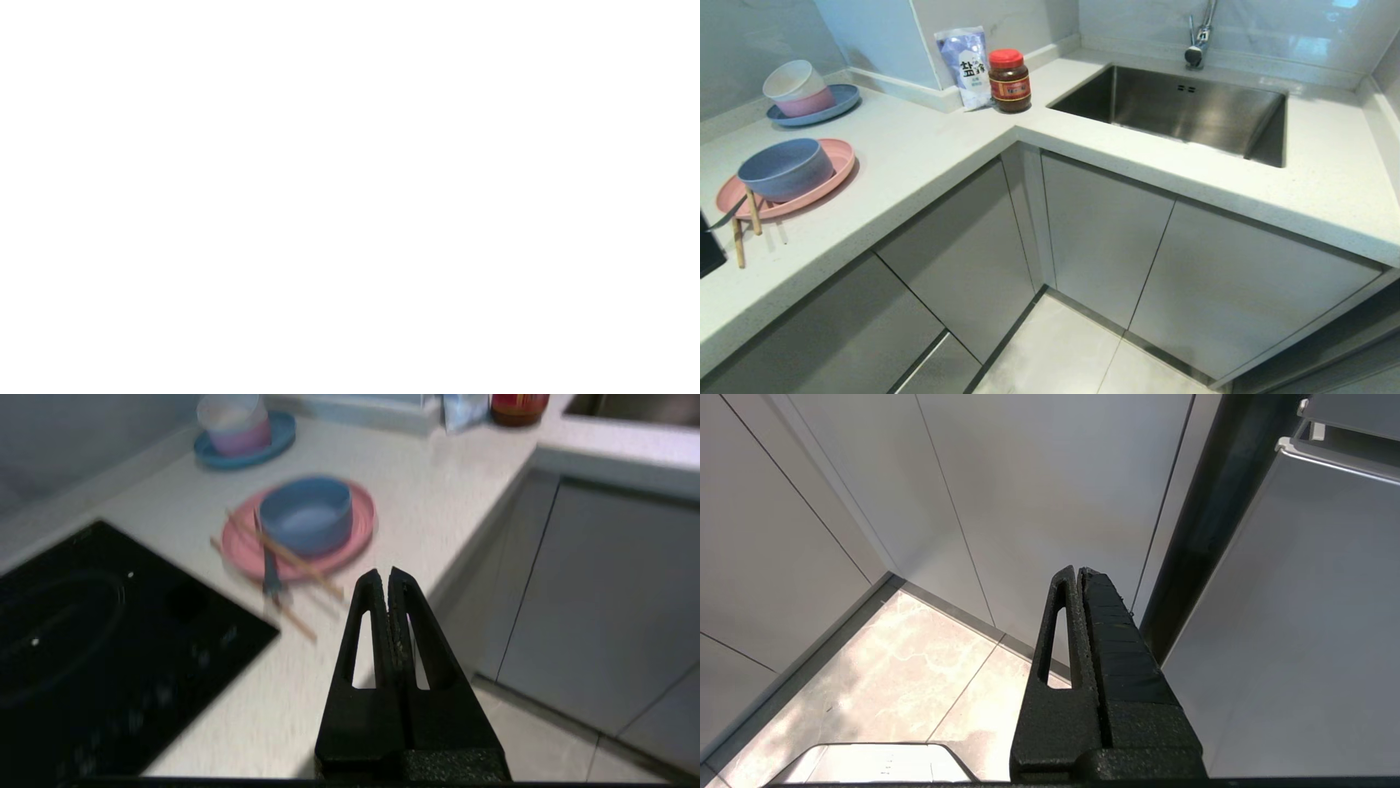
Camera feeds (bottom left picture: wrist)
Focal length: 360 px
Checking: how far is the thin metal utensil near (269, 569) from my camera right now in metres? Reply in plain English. It's 0.390 metres away.
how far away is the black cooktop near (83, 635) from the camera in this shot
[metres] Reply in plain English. Estimated at 0.400 metres.
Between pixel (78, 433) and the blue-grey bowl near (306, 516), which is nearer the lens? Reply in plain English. Pretty sure it's the blue-grey bowl near (306, 516).
